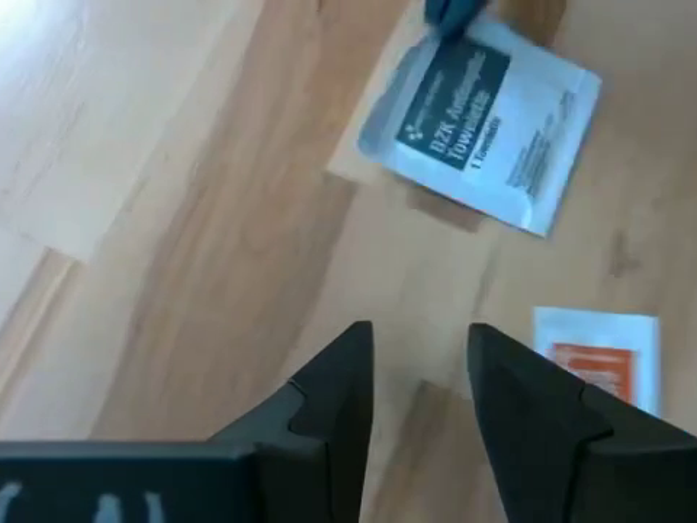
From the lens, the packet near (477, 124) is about 0.127 m away.
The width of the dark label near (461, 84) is 0.020 m.
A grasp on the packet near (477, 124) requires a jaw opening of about 0.054 m.
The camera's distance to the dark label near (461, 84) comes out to 0.129 m.
